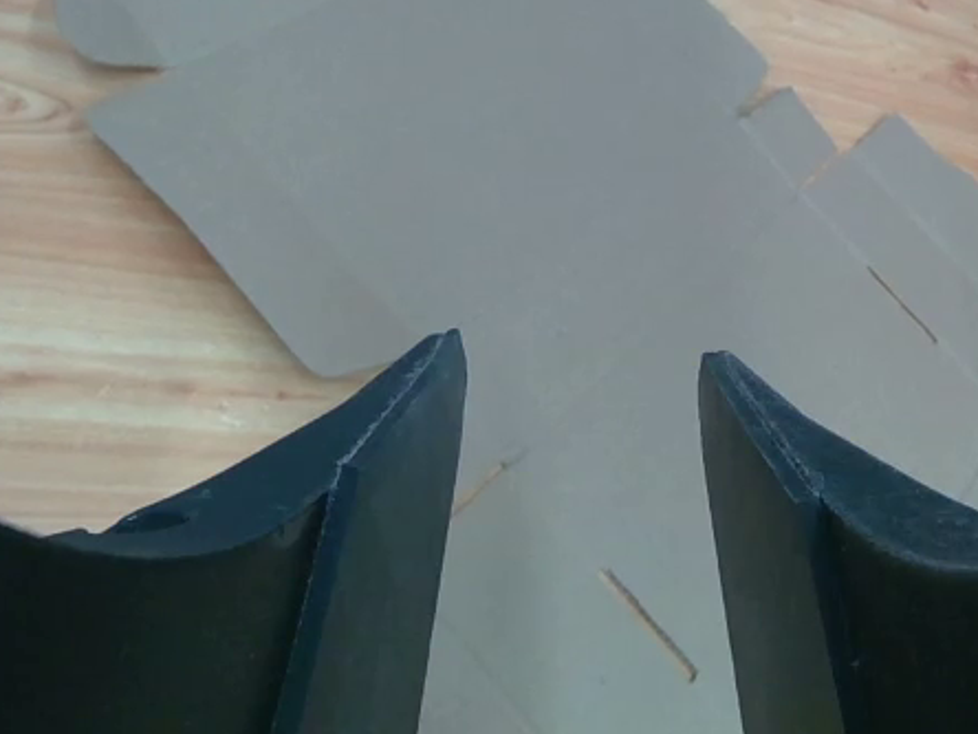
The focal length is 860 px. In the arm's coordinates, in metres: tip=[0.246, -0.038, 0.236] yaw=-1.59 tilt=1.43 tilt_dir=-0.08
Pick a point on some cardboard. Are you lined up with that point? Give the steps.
Cardboard: pixel (507, 137)
Where the gripper would land if lowered straight down: (359, 578)
Gap right in the picture ≈ 0.044 m
Gap up in the picture ≈ 0.226 m
Picture right, in the arm's axes = (cos(yaw), sin(yaw)) = (cos(-1.59), sin(-1.59)) = (-0.019, -1.000)
Picture up, in the arm's axes = (-sin(yaw), cos(yaw)) = (1.000, -0.019)
Move = gap right * picture right + gap up * picture up = 0.044 * (-0.019, -1.000) + 0.226 * (1.000, -0.019) = (0.225, -0.048) m
New position = tip + move = (0.246, -0.038) + (0.225, -0.048) = (0.471, -0.086) m
Length of the move = sqrt(0.225^2 + (-0.048)^2) = 0.230 m
Lined up (within 0.02 m)? 0.230 >= 0.02, so no
